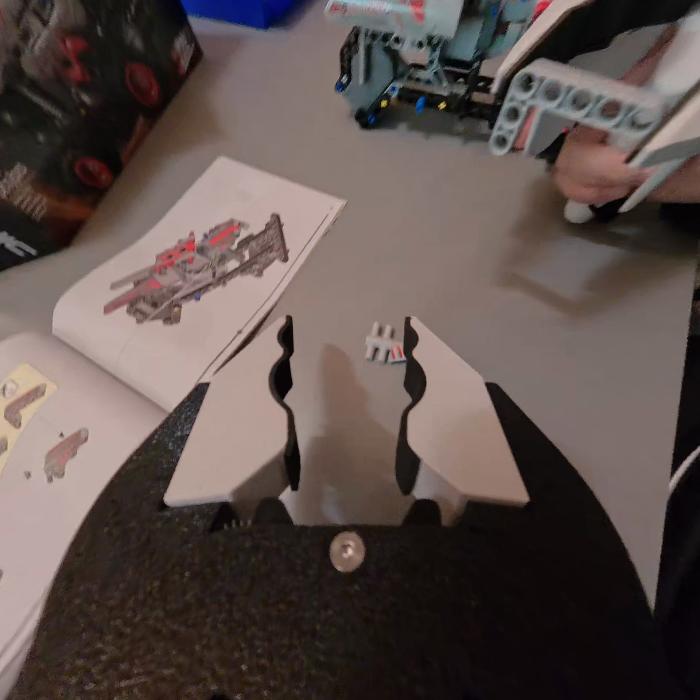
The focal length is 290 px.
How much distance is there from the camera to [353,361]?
18.3cm

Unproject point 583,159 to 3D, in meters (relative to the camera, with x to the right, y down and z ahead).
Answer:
(0.126, -0.103, 0.159)

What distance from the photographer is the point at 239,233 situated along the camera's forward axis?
225 mm

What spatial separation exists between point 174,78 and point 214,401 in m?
0.37

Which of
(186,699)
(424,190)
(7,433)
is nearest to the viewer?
(186,699)

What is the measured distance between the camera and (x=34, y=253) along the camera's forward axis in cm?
22.5

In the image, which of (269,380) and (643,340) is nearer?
(269,380)

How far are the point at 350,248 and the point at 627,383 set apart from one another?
0.19 metres

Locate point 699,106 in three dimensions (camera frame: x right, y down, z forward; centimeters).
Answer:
(8.4, -5.9, 7.1)

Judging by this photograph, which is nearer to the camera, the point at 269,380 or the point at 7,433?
the point at 269,380

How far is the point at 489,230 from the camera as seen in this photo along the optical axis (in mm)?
210

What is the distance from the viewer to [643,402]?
0.16 meters

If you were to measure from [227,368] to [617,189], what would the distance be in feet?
0.72

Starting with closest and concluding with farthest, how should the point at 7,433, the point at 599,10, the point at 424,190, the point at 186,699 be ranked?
the point at 186,699, the point at 599,10, the point at 7,433, the point at 424,190

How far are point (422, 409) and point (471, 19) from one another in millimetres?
276

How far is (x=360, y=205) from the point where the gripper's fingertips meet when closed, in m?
0.12

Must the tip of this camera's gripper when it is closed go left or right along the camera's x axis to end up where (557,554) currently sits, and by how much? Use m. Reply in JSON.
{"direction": "right", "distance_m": 0.038}

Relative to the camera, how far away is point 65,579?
1.96 inches

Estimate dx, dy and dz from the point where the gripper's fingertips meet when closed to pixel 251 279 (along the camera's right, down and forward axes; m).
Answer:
(-0.070, -0.036, 0.056)

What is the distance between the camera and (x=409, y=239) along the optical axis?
21.3 centimetres

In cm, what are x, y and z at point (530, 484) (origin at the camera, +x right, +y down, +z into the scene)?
(4.0, 3.0, 6.5)

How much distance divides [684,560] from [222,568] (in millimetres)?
251

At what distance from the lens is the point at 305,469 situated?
0.535 feet

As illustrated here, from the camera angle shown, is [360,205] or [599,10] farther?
[360,205]

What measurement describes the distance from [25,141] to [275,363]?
0.841 ft

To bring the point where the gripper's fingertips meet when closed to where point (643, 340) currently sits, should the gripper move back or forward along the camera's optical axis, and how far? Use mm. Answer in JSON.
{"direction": "forward", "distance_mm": 22}

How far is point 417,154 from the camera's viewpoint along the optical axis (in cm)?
24.2
